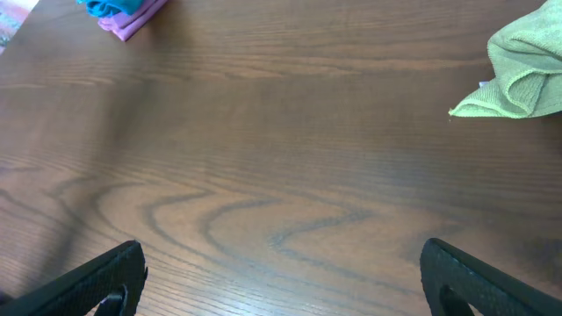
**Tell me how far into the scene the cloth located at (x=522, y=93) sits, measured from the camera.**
The range from the camera to the cloth located at (x=522, y=93) is 27.1 centimeters.

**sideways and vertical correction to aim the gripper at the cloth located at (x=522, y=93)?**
Aligning the claw with the cloth located at (x=522, y=93) in the gripper's frame takes 23.3 centimeters to the right and 1.4 centimeters up.

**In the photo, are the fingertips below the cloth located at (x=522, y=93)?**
Yes.

